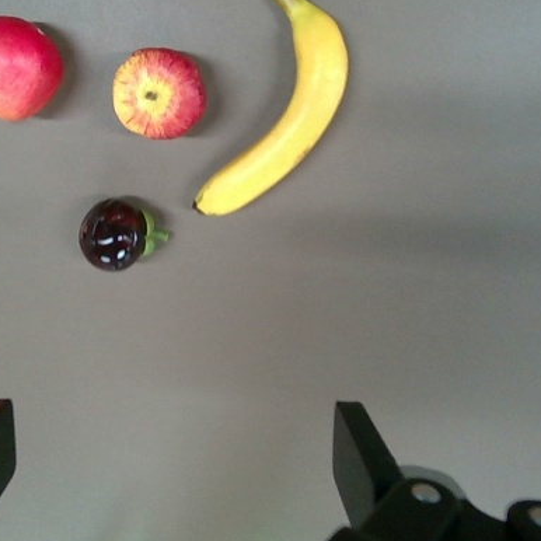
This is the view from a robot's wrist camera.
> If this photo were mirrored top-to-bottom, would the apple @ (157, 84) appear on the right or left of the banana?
left
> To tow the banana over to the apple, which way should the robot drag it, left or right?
left
